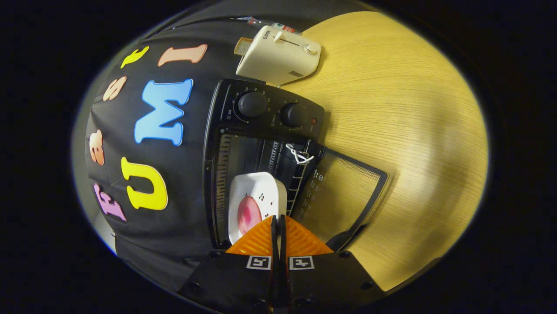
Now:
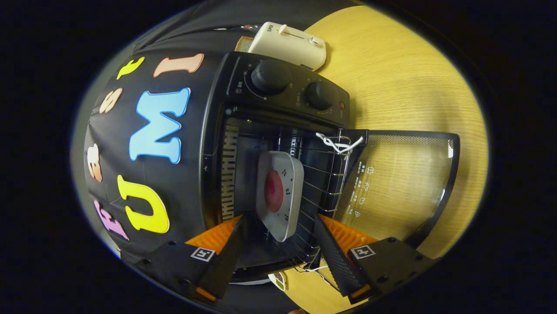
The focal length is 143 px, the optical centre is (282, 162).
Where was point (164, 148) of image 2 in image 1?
[168, 132]
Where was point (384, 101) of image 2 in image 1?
[351, 121]
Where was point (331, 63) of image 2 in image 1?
[321, 71]
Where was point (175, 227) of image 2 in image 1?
[173, 203]
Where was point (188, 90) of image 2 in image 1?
[191, 80]
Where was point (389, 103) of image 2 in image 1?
[355, 123]
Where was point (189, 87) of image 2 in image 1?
[192, 78]
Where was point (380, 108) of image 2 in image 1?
[347, 126]
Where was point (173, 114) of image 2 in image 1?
[177, 102]
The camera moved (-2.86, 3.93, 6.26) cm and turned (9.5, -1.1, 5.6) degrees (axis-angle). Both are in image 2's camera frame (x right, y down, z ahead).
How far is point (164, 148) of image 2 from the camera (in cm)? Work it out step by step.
In image 1: (168, 132)
Lens distortion: too large to triangulate
Estimated depth ≈ 42.3 cm
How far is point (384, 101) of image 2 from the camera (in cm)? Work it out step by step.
In image 1: (351, 121)
Lens distortion: too large to triangulate
Estimated depth ≈ 12.9 cm
